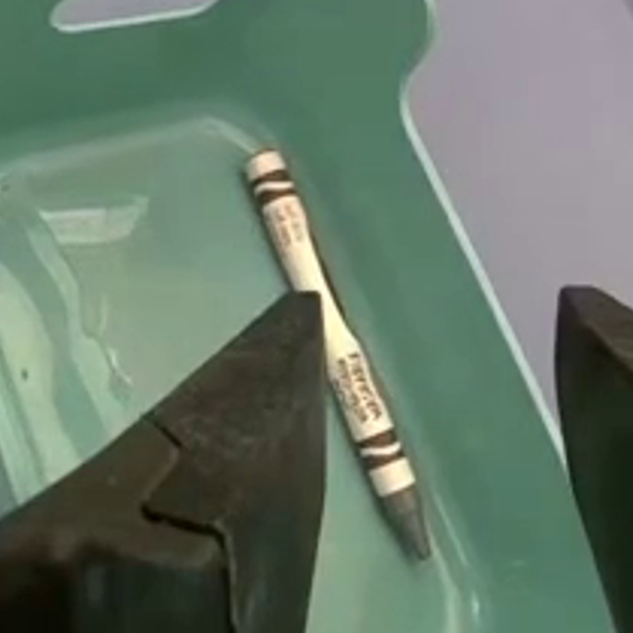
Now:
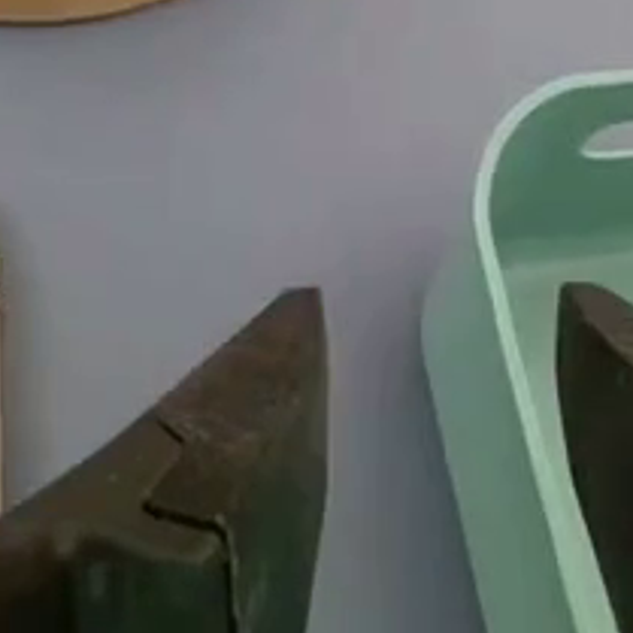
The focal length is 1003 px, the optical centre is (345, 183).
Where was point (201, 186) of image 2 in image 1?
out of view
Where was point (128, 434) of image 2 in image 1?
on the gripper
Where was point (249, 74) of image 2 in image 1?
out of view
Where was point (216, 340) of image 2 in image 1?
out of view
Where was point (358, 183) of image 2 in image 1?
out of view
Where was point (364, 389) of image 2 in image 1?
out of view
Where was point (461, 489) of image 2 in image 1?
out of view
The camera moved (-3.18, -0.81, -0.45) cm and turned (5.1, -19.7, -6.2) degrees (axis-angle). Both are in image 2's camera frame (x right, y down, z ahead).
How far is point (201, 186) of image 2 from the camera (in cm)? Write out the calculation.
Match in image 1: out of view, so can't triangulate
Estimated depth ≈ 21.0 cm
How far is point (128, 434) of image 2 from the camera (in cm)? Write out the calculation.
Match in image 1: it moves with the camera, so can't triangulate
Estimated depth ≈ 7.5 cm
